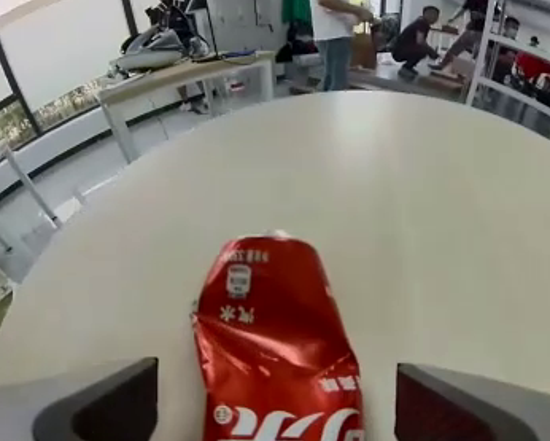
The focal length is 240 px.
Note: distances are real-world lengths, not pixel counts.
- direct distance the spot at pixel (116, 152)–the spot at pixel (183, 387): 307 cm
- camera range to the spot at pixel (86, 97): 269 cm
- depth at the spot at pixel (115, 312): 15 cm
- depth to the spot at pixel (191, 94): 342 cm
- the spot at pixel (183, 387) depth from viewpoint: 11 cm
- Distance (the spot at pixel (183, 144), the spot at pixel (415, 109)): 43 cm
